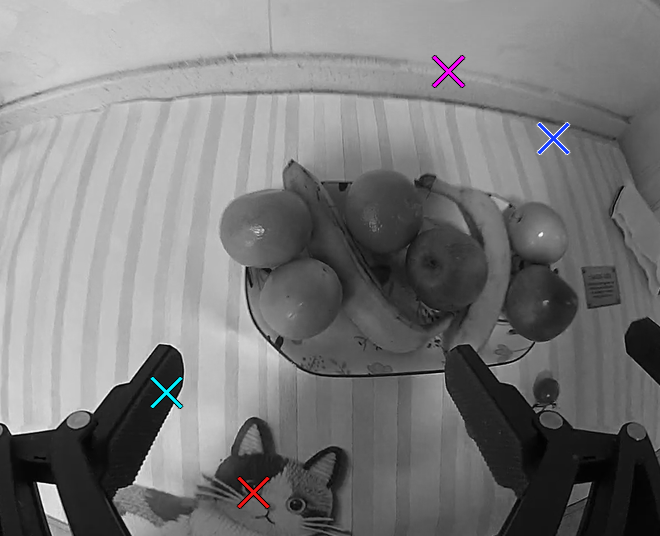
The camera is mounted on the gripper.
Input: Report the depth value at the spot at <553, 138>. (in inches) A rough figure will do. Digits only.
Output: 15
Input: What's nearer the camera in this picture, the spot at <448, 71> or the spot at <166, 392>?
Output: spot at <166, 392>
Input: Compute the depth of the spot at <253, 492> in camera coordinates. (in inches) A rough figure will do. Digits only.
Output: 9
